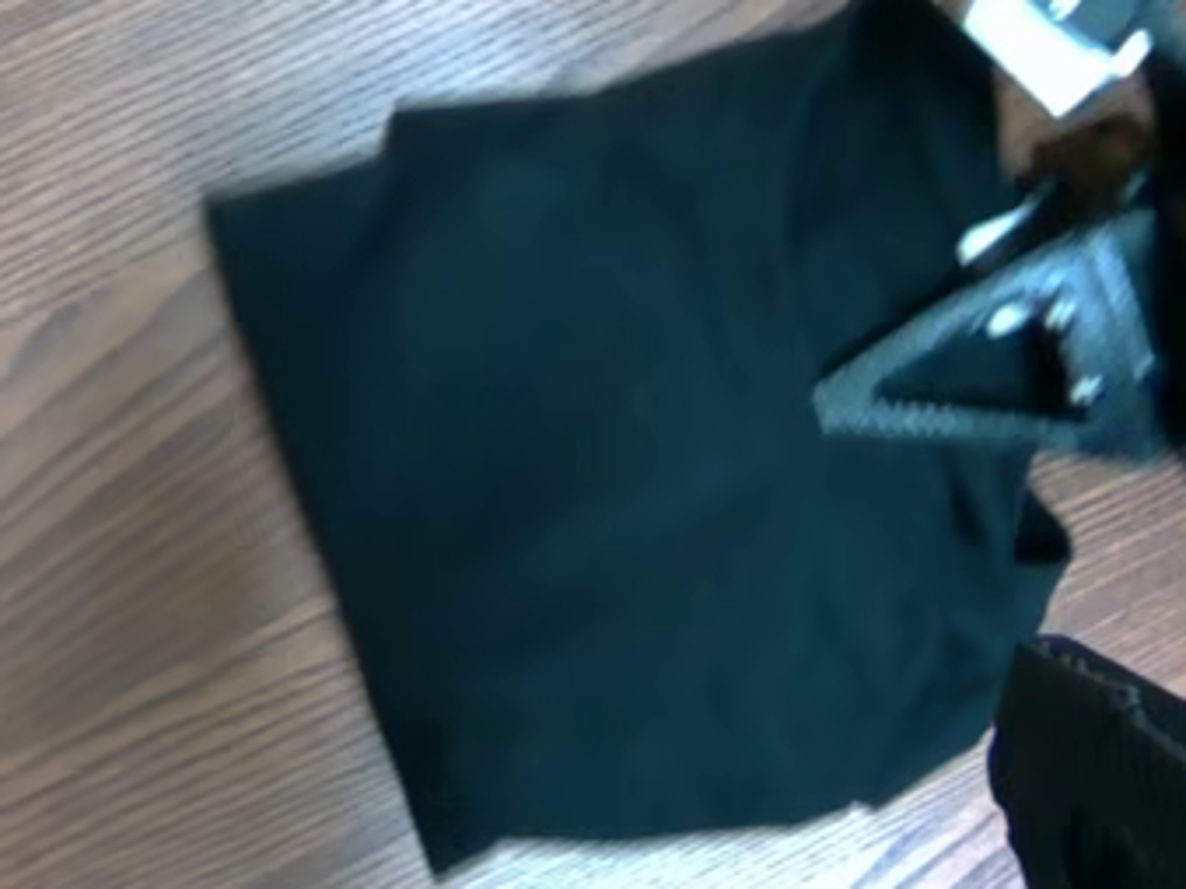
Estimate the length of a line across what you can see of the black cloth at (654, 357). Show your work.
Physical span ≈ 25.0 cm
Endpoints: (586, 97), (777, 825)
Span in pixels = sqrt((777 - 586)^2 + (825 - 97)^2) = 753 px
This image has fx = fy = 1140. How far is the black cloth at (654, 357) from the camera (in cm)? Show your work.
Depth = focal length * physical span / span in pixels = 1140 * 25.0 / 753 = 37.8 cm
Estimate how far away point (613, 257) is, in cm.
37.2
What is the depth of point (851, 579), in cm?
37.9
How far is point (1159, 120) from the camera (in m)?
0.27
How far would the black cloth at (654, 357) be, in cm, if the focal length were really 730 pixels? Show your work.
Depth = focal length * physical span / span in pixels = 730 * 25.0 / 753 = 24.2 cm
